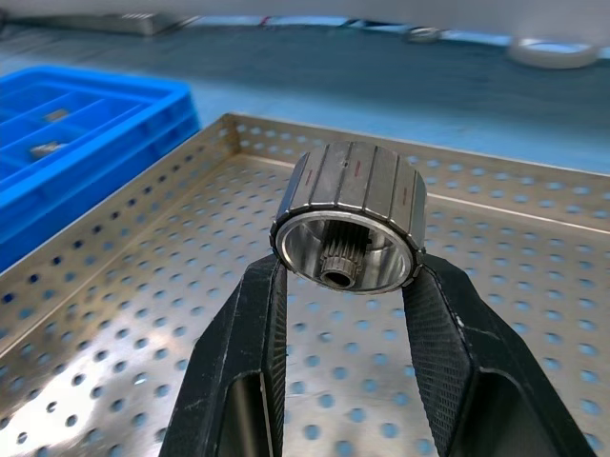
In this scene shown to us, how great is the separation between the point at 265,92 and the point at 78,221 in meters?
0.276

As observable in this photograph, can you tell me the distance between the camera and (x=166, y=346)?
0.198m

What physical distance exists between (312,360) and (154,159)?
205 mm

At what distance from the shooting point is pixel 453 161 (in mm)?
255

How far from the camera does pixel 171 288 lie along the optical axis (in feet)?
0.746

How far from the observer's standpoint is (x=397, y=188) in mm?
83

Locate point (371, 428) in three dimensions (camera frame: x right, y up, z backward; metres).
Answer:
(0.031, -0.084, -0.160)

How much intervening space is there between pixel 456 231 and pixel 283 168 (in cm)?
14.4

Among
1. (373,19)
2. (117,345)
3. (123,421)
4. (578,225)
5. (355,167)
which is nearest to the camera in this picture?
(355,167)

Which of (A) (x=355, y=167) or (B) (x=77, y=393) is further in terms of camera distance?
(B) (x=77, y=393)

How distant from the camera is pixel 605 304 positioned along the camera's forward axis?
196mm

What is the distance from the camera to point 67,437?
16.8 cm

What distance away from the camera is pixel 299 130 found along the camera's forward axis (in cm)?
29.8

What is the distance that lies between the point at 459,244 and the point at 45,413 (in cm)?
24.1

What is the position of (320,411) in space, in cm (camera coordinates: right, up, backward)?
(1.0, -7.9, -16.7)

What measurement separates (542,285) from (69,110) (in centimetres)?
43.3

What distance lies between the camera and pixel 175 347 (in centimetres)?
19.7

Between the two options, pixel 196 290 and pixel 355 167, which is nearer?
pixel 355 167

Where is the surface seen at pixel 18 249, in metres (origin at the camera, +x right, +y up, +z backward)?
(-0.170, -0.010, -0.227)

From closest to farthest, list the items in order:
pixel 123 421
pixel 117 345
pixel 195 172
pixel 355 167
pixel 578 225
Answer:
pixel 355 167, pixel 123 421, pixel 117 345, pixel 578 225, pixel 195 172

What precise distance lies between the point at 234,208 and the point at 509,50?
1.320ft

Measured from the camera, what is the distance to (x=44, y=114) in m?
0.360
